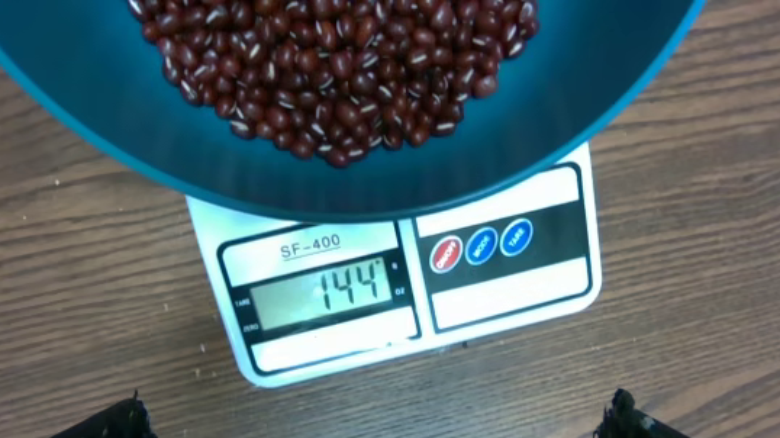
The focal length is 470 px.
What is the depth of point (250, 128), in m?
0.143
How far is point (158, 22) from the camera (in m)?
0.136
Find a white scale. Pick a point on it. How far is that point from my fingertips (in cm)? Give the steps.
Where the fingertips would meet: pixel (380, 429), depth ≈ 9.5 cm
White scale: pixel (345, 296), depth ≈ 18.4 cm
Ahead = object depth - fingertip depth = 18.4 - 9.5 = 8.9 cm
Right of the fingertips ≈ -1.4 cm
Down from the fingertips ≈ -2.0 cm
Total distance = sqrt(ahead^2 + right^2 + down^2) = sqrt(8.9^2 + (-1.4)^2 + (-2.0)^2) = 9.2 cm
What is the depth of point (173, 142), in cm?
11.5
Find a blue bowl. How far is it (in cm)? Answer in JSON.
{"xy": [68, 45], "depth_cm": 10.9}
